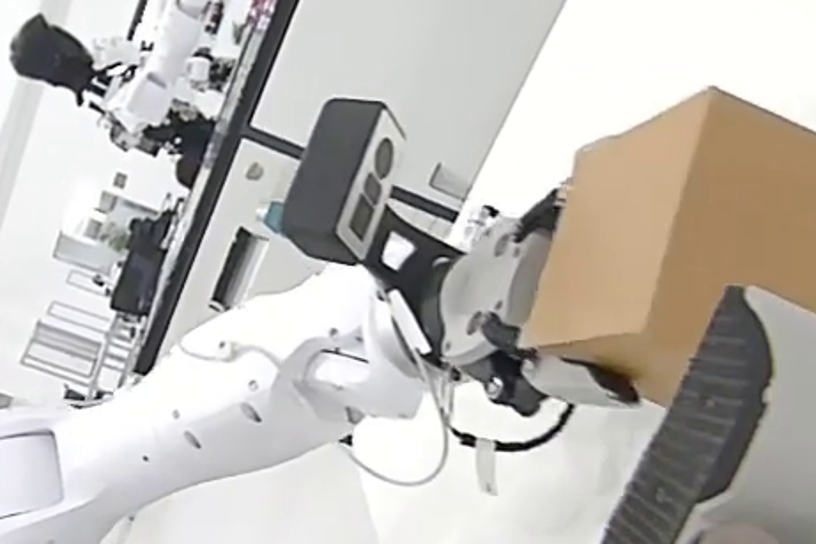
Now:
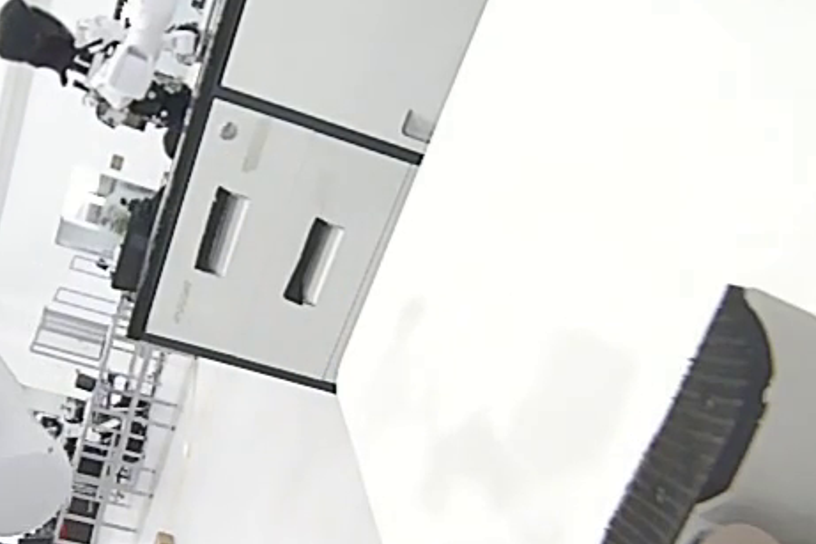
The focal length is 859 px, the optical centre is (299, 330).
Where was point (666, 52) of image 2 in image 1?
hidden
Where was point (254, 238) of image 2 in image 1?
[272, 278]
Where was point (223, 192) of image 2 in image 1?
[244, 232]
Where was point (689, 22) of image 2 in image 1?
hidden
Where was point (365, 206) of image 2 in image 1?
hidden
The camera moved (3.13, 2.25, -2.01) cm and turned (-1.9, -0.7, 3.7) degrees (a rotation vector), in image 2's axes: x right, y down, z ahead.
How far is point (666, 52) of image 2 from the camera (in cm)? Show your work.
Match in image 1: hidden, so can't triangulate
Estimated depth ≈ 47.0 cm
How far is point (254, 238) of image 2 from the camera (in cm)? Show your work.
Match in image 1: (272, 278)
Lens distortion: small
Corrected for the turn = (272, 278) rotated by (1.9, 0.7, -3.7) degrees = (278, 251)
Shift in x = 278 − 254 = 24 px
Pixels from centre = 278 − 299 = -21 px
Depth = (focal length × move right − pixels from centre × move ahead) ÷ shift = (859 × 3.13 − (-21) × (-2.01)) ÷ 24 = (2688.67 − 42.21) ÷ 24 = 2646.46 ÷ 24 = 110.3 cm
